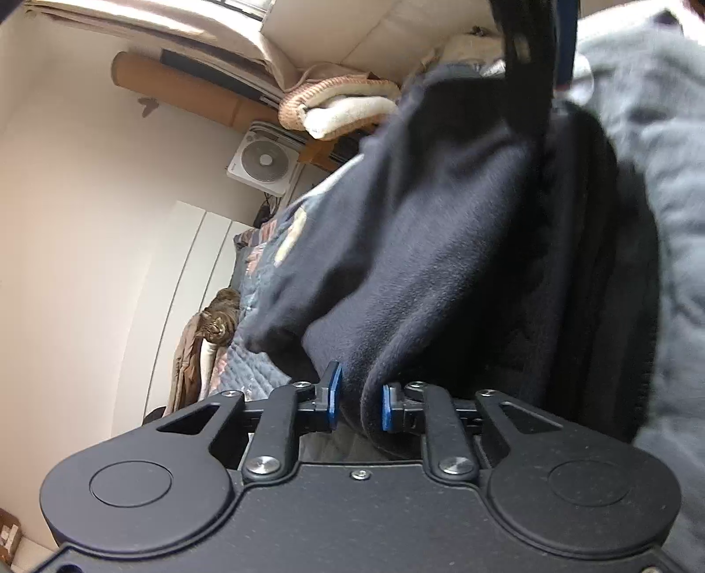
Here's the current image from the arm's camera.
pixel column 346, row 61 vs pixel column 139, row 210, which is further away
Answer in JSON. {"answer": "pixel column 139, row 210"}
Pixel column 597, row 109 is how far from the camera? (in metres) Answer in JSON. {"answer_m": 0.17}
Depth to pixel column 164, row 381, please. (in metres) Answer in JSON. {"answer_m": 1.51}
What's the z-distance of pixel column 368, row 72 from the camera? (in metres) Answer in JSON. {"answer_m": 1.06}
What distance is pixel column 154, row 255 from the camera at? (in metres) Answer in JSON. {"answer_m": 1.52}
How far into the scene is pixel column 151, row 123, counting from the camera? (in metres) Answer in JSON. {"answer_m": 1.49}
